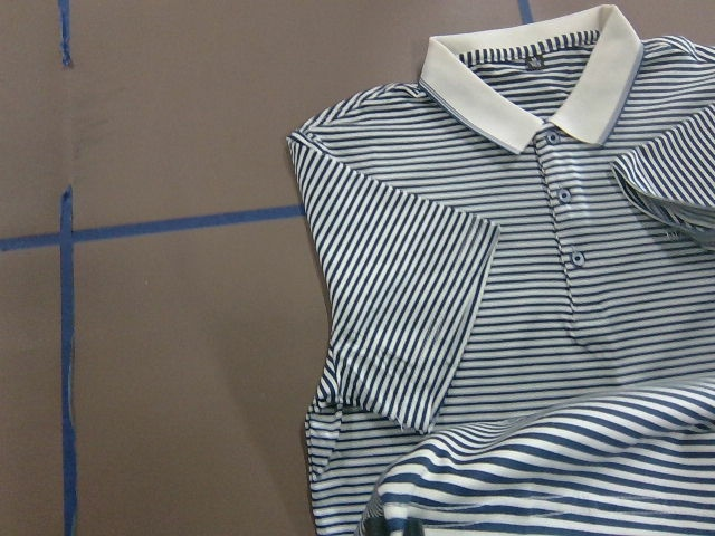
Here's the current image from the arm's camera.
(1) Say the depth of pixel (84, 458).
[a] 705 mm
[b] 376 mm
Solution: b
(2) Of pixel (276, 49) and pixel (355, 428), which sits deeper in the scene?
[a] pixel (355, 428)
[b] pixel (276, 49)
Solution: b
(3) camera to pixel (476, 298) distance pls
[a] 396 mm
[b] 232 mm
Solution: a
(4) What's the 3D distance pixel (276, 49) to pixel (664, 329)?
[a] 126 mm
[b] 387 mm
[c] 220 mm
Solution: b
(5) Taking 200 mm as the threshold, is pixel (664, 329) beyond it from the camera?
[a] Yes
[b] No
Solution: a
